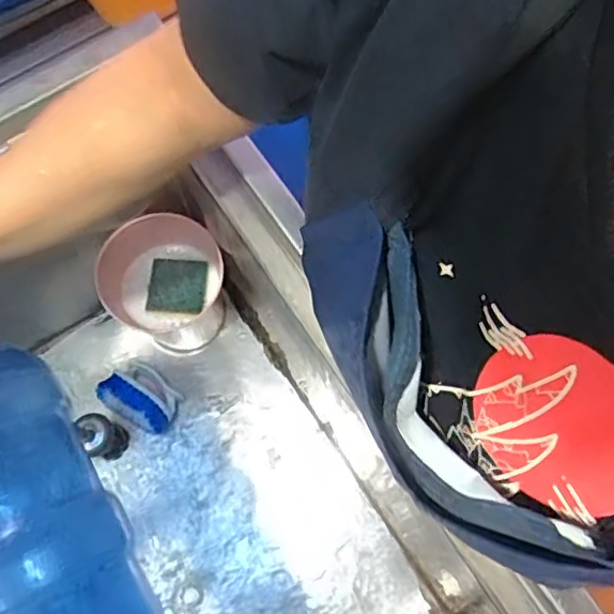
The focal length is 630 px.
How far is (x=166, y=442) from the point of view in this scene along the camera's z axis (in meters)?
0.90

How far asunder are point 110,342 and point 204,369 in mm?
146

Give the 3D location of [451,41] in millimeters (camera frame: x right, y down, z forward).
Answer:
(52, -96, 227)

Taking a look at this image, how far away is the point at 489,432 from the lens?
0.30 m

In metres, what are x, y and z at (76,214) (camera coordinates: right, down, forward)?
(-0.159, -0.064, 0.436)

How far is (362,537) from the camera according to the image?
0.87 metres

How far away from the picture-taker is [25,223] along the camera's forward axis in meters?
0.43

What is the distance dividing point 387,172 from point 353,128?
0.03m

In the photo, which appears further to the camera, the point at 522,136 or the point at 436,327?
the point at 436,327

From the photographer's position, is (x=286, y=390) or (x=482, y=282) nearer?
(x=482, y=282)

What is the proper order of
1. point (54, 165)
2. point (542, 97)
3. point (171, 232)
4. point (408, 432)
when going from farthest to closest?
point (171, 232) > point (54, 165) > point (408, 432) > point (542, 97)

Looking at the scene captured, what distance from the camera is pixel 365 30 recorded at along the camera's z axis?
0.26 metres

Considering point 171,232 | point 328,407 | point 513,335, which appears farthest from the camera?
point 328,407

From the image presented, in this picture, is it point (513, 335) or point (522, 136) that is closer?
point (522, 136)

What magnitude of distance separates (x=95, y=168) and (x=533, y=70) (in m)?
0.30

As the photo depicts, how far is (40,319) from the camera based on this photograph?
0.93 meters

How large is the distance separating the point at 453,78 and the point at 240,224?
0.36 m

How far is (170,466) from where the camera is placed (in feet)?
2.91

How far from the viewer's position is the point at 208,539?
86.3cm

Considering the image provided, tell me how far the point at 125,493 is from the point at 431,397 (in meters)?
0.66

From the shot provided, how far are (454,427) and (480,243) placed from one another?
0.344 ft

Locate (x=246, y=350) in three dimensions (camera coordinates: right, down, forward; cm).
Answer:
(-9.1, 6.5, 95.0)

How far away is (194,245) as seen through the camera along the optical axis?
2.754 feet
